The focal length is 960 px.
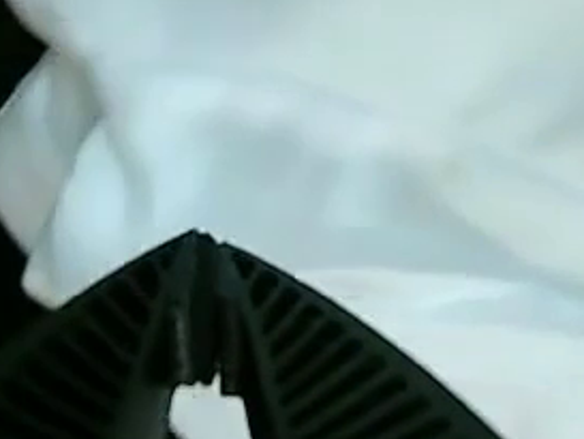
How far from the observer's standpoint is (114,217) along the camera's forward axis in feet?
0.529

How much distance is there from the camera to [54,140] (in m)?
0.164

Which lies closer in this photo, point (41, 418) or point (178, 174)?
point (41, 418)

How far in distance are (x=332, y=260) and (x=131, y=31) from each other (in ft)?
0.171

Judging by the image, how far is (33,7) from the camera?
0.155 m

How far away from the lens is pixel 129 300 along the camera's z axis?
0.400 ft

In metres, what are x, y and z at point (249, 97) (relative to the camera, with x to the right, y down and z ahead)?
(-0.007, -0.021, 0.161)

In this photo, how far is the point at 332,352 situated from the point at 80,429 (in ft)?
0.095

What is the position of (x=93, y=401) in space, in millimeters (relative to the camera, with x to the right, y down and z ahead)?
(-21, 19, 103)

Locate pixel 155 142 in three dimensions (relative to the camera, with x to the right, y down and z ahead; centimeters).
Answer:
(-2.3, -1.3, 15.9)

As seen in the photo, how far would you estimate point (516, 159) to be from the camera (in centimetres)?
17.0

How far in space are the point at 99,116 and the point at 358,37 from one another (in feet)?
0.149

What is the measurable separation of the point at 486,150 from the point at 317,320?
64 mm

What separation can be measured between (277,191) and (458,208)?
3.3cm

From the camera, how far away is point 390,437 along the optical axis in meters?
0.098

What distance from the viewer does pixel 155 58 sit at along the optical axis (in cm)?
15.8

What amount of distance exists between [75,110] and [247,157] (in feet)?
0.098

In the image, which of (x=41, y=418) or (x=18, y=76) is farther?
(x=18, y=76)

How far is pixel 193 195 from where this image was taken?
16.3cm

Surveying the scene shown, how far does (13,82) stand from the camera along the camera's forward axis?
0.166 m
